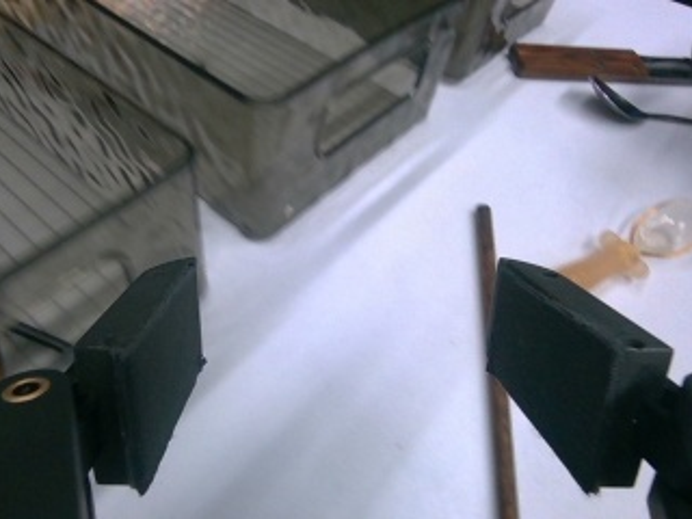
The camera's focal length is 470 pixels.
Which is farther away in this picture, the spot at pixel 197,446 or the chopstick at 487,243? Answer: The chopstick at 487,243
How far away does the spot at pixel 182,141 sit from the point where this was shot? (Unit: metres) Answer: 0.140m
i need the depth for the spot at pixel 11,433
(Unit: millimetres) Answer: 53mm
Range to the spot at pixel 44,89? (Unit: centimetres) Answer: 18.5cm
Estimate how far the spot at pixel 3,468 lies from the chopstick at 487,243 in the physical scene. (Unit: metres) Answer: 0.218m
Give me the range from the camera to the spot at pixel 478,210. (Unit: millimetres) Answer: 249mm
